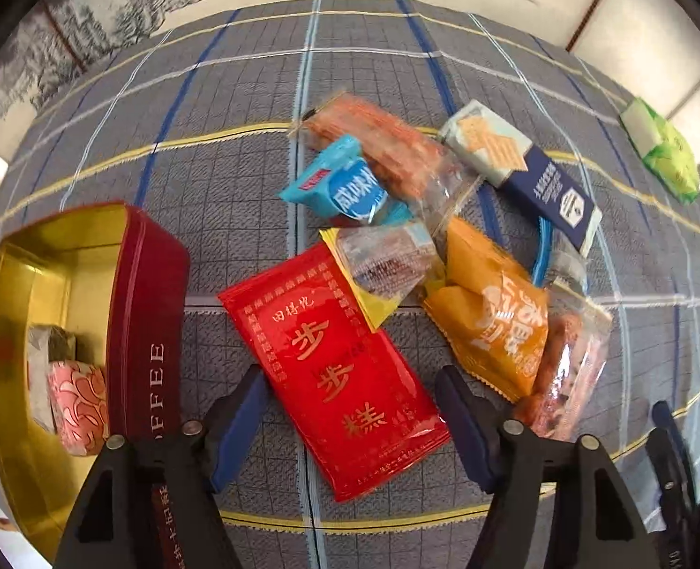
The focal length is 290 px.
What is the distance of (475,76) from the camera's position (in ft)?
0.60

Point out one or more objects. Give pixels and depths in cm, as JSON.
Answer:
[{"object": "worktop", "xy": [244, 202], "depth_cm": 14.3}, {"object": "red packet", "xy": [334, 375], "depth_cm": 10.9}, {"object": "tin", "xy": [141, 305], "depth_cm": 9.2}]

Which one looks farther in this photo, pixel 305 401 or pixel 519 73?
pixel 519 73

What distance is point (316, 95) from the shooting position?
0.551 ft

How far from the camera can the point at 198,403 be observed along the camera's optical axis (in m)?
0.12

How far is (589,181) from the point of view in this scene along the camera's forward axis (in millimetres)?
155

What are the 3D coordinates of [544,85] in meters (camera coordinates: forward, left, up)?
(0.197, -0.203, 0.214)

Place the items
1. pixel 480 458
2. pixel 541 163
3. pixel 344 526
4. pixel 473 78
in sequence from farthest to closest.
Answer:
pixel 473 78, pixel 541 163, pixel 344 526, pixel 480 458

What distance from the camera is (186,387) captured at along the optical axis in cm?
11.8

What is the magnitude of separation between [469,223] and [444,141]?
0.05 m

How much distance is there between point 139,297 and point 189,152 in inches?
4.45

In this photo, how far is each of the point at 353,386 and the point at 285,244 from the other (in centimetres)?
7.4

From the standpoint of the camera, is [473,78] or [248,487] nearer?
[248,487]

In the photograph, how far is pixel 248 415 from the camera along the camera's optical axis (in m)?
0.09

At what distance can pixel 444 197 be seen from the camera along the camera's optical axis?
0.14 metres

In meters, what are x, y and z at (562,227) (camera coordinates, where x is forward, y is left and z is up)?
(0.128, -0.119, 0.033)

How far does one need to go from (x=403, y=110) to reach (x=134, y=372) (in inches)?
8.13

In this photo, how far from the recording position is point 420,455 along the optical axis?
0.345ft
